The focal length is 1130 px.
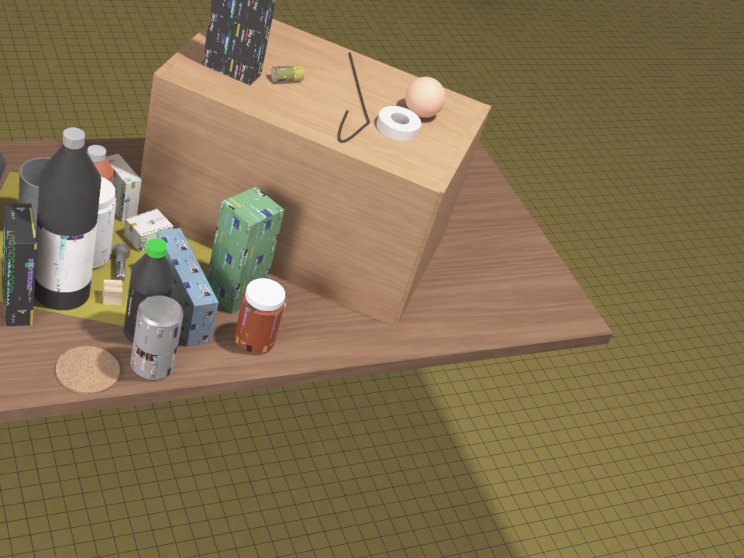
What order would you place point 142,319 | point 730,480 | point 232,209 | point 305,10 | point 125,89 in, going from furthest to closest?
point 305,10
point 125,89
point 730,480
point 232,209
point 142,319

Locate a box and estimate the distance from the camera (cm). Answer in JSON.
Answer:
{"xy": [190, 289], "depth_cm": 174.4}

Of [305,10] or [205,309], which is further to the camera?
[305,10]

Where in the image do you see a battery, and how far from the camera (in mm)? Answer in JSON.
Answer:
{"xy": [287, 74], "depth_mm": 1846}

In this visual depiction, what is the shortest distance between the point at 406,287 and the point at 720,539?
1462mm

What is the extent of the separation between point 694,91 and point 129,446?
9.870 ft

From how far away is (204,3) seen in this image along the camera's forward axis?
4.25m

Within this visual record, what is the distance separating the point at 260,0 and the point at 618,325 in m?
2.00

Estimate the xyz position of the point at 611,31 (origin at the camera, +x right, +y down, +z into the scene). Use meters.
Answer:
(1.043, -1.077, 4.898)

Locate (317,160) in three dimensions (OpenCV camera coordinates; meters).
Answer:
(-0.086, -0.187, 1.778)

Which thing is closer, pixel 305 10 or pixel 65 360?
pixel 65 360

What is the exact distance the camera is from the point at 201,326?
1.76 meters

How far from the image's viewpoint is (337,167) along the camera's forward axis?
5.815 feet

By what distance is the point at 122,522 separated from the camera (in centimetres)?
249.9

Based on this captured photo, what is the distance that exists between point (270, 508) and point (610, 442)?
982mm

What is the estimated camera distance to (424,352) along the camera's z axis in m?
1.90

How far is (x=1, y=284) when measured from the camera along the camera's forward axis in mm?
1774

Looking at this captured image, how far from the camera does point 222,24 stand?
1.78m

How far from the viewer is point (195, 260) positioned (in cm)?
179.5
